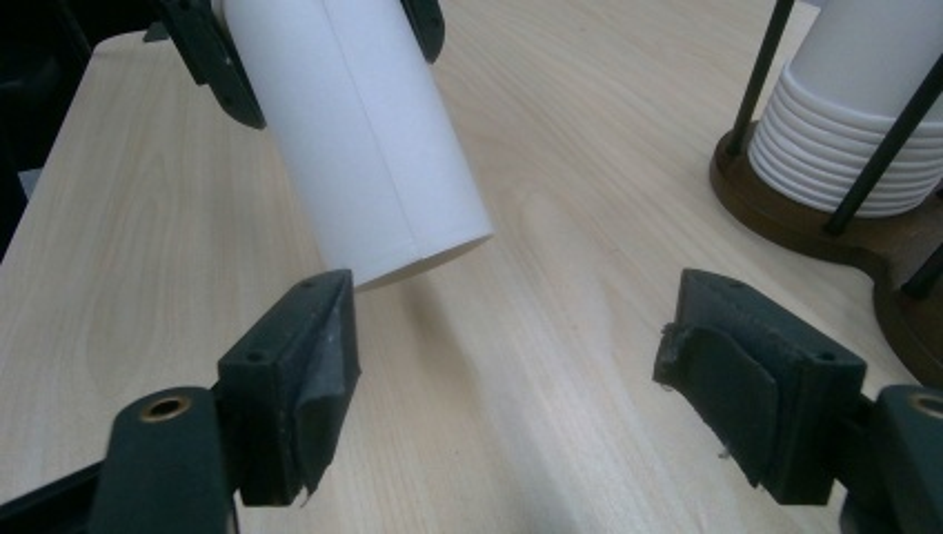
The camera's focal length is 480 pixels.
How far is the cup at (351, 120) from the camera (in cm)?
14.1
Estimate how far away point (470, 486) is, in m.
0.152
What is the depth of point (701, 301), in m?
0.088
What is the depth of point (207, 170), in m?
0.284
